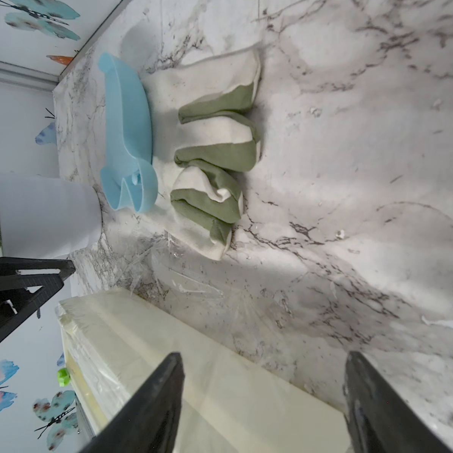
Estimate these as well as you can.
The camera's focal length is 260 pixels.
The blue scoop at (129, 136) lands on which side, left or right, if the image is flipped side-to-side? Answer in JSON. Answer: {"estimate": "right"}
The plastic wrap at (119, 317) would fall on which page of a book spread, right or left, if the image is printed as-is? Answer in JSON. Answer: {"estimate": "left"}
If every pixel's x were replaced by width minus x, which side would the blue scoop at (129, 136) land on, left or right? Answer in JSON. Answer: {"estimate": "right"}
